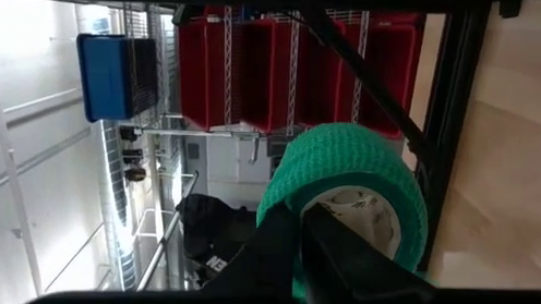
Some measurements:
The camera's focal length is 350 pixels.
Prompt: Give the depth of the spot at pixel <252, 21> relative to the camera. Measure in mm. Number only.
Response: 1820

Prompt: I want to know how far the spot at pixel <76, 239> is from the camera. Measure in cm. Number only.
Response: 385.4

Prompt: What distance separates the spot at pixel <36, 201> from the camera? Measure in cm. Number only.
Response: 325.9

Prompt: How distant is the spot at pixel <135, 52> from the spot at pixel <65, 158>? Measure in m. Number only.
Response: 2.394

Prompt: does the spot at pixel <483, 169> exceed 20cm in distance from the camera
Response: Yep.

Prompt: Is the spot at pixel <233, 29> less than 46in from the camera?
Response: Nope.

